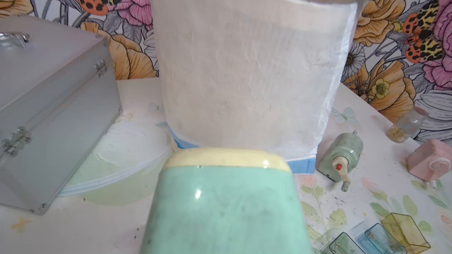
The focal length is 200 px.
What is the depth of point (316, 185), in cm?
44.4
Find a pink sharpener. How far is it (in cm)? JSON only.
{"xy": [432, 160], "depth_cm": 48.1}
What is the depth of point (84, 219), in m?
0.315
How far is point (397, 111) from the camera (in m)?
0.707
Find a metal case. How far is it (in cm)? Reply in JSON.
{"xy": [32, 99], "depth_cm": 25.3}
